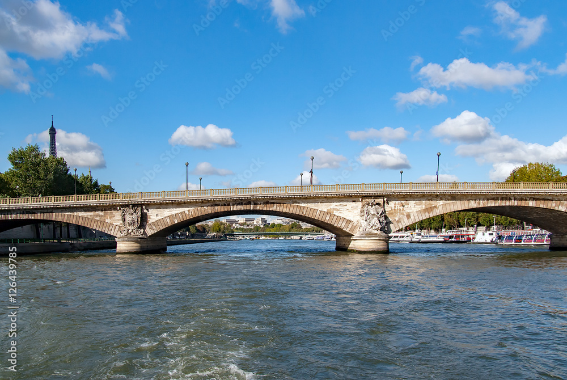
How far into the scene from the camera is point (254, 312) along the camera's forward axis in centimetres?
1370

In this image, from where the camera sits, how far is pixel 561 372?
877 centimetres

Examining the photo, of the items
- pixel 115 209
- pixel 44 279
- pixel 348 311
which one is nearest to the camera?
pixel 348 311

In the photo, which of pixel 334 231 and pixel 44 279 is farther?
pixel 334 231

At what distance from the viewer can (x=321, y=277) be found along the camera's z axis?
2283 cm

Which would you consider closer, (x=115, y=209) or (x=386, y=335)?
(x=386, y=335)

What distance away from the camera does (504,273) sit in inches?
996

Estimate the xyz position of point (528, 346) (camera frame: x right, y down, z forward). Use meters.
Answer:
(6.62, 4.24, 10.53)

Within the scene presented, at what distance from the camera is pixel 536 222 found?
4825cm

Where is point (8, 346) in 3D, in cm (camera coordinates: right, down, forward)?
(-739, 419, 1045)

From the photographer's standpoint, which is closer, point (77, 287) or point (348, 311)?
point (348, 311)

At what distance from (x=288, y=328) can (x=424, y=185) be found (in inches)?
1231

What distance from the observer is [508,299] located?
16.7 meters

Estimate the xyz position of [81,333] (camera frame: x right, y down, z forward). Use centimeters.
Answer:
(-594, 420, 1143)

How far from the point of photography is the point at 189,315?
1338 centimetres

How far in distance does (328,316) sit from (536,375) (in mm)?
6111

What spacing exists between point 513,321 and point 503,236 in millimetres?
70483

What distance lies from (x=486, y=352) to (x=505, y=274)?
1726 cm

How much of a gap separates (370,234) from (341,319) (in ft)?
89.4

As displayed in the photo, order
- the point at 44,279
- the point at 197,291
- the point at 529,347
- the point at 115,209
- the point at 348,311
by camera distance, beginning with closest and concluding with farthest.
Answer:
the point at 529,347, the point at 348,311, the point at 197,291, the point at 44,279, the point at 115,209

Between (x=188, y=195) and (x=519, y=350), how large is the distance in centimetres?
3665

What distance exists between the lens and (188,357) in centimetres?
948

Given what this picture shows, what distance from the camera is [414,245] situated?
222 ft
